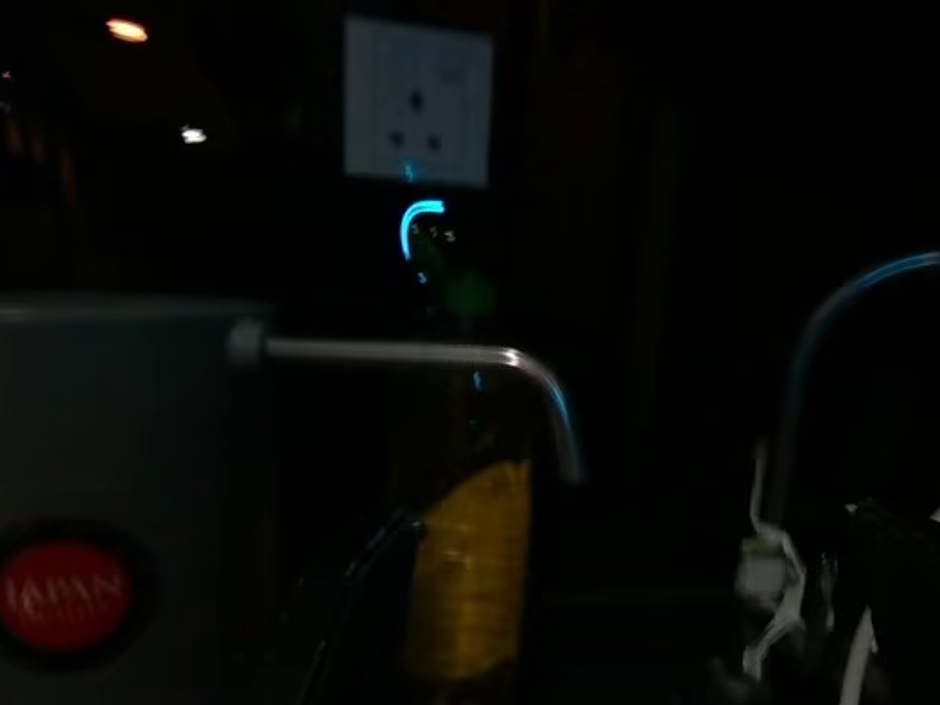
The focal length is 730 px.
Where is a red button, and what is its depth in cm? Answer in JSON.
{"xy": [63, 596], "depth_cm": 21.3}
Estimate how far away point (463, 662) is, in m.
0.424
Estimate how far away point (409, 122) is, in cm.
40.6
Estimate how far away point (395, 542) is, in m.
0.094
